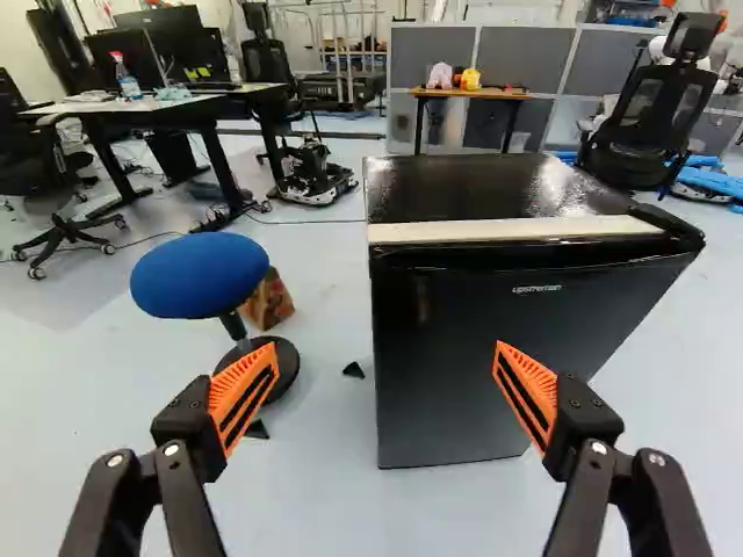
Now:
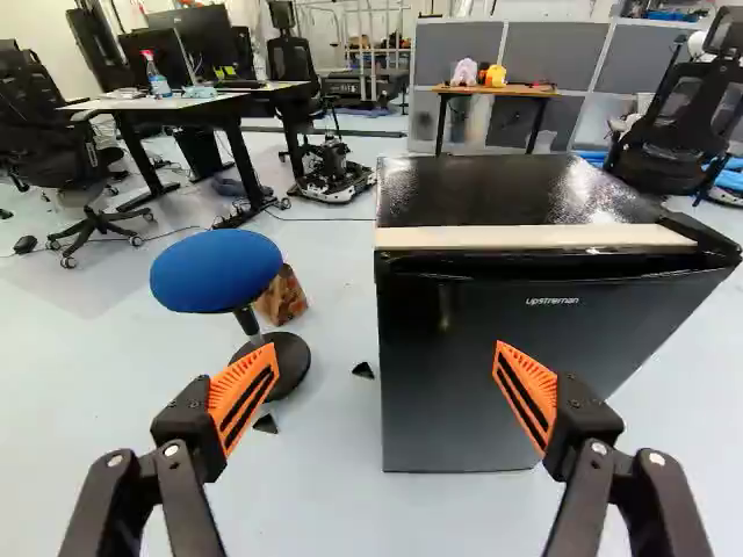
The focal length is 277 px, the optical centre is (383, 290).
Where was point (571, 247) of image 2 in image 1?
[551, 238]
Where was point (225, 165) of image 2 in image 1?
[201, 168]
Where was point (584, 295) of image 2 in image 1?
[565, 282]
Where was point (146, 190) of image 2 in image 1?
[117, 196]
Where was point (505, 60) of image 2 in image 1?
[479, 64]
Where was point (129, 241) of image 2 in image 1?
[101, 250]
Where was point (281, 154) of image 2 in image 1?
[259, 157]
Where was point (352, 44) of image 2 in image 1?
[327, 47]
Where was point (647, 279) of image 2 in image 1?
[623, 265]
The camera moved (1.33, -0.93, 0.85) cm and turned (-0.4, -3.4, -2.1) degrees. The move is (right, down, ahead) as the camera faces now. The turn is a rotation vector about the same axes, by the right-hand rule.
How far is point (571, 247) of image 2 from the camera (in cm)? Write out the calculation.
In image 1: (551, 238)
Lens distortion: small
Without the rotation = (551, 238) rotated by (0.4, 3.4, 2.1) degrees = (577, 241)
Parallax in x = 577 - 571 = 6 px, too small to triangulate
Estimated depth ≈ 34.3 cm
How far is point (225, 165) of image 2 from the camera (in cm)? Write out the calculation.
In image 1: (201, 168)
Lens distortion: small
Without the rotation = (201, 168) rotated by (0.4, 3.4, 2.1) degrees = (228, 164)
Parallax in x = 228 - 225 = 3 px, too small to triangulate
Estimated depth ≈ 298.6 cm
